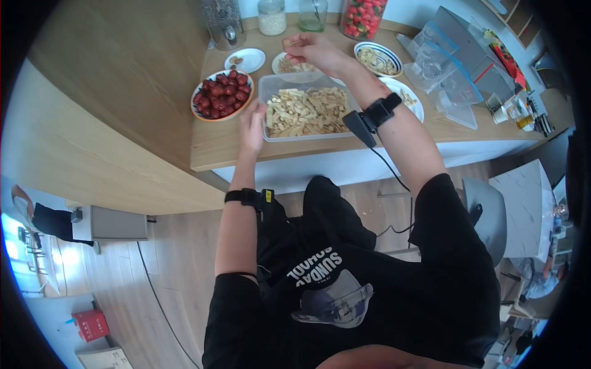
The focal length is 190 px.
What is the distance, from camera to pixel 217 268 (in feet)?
0.96

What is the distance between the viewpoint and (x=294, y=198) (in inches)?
50.41

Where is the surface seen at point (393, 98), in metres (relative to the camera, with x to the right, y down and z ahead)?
(0.162, -0.127, 0.252)

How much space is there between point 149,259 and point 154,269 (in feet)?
0.31

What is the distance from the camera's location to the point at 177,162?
14.98 inches

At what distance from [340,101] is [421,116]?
26.6cm

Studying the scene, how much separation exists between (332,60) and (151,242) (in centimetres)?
165.7

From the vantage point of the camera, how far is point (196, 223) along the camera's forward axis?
1216 millimetres

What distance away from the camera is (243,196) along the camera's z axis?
0.35m

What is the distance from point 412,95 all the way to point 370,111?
353 mm

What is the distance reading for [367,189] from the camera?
4.166 feet

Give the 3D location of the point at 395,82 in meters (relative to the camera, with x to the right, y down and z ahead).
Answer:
(0.327, -0.298, 0.473)

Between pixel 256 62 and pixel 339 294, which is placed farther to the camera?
pixel 256 62

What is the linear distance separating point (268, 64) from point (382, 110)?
422mm

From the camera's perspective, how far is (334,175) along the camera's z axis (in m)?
0.86

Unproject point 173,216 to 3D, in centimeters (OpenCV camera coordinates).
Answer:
(-87.2, 28.2, 118.9)

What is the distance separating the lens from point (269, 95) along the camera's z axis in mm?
431

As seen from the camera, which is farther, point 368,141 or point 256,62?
point 256,62

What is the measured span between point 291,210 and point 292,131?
854 mm

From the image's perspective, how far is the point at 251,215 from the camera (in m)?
0.35
